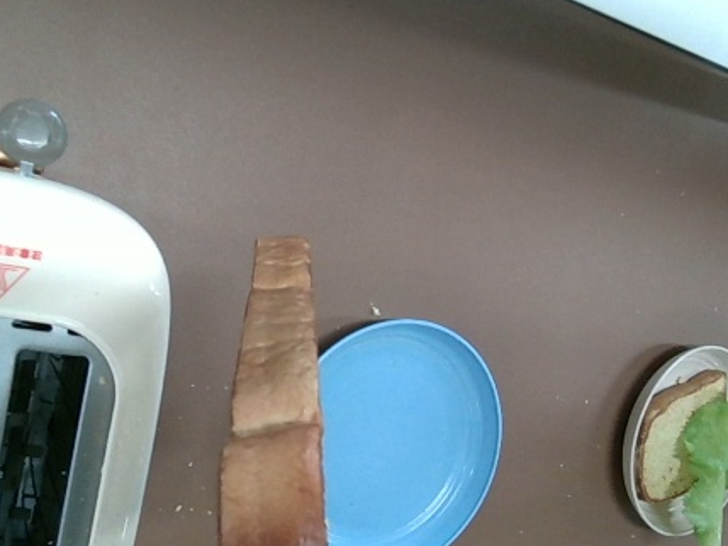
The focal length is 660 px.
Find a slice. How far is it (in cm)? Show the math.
Pixel: (664, 475)
Edge pixels: (649, 501), (695, 375)
Size in the image = √((695 - 649)² + (501 - 375)²) = 134 px
Physical size ≈ 13.4 cm
Depth = focal length × physical size / size in the image = 660 × 13.4 / 134 = 66.0 cm
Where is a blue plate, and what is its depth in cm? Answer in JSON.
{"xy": [411, 402], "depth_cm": 50.5}
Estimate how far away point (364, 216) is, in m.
0.471
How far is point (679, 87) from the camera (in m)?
0.609
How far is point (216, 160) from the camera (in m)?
0.417
